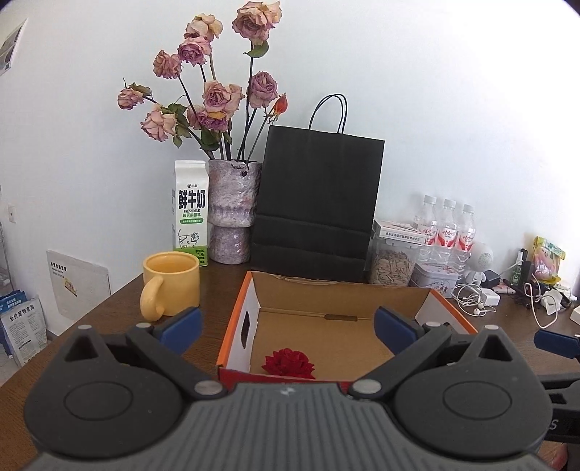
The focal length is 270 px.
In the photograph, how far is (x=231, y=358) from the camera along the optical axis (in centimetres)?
24.6

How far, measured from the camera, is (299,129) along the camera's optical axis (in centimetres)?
55.1

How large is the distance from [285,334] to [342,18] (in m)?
0.77

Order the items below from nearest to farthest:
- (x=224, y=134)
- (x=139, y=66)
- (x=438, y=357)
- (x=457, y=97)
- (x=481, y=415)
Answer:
(x=481, y=415) → (x=438, y=357) → (x=224, y=134) → (x=457, y=97) → (x=139, y=66)

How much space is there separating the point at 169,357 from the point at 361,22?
2.673 ft

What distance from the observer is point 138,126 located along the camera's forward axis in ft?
2.20

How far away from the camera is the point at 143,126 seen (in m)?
0.44

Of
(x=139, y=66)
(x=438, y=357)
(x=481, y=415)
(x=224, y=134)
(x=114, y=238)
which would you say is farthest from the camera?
(x=114, y=238)

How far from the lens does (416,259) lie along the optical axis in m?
0.58

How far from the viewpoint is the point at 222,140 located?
560 millimetres

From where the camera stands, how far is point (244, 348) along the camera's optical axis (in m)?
0.30

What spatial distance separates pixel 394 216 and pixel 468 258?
0.25 m

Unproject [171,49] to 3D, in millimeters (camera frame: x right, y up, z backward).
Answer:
(-348, 571, -598)

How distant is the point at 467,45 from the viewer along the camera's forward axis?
50.3 centimetres

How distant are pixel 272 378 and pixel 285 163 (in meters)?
0.45

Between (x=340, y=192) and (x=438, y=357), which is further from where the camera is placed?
(x=340, y=192)

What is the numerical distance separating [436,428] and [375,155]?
55.3cm

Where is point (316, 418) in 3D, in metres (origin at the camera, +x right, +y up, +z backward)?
(0.006, -0.038, -0.049)

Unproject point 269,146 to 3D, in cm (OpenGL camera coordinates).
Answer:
(-4.2, 20.6, -55.7)

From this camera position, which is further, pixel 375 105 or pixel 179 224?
pixel 375 105

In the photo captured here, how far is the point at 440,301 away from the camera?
40.2cm

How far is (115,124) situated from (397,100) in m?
0.83
